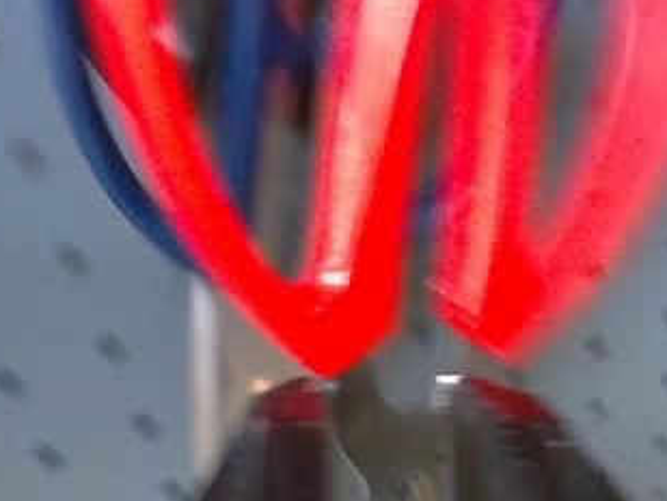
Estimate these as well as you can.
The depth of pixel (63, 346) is 19.2cm.
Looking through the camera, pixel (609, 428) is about 25.4cm away.
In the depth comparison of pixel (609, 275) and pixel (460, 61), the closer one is pixel (460, 61).
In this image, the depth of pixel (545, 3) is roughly 12.7cm.
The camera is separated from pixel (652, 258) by 22.4cm.
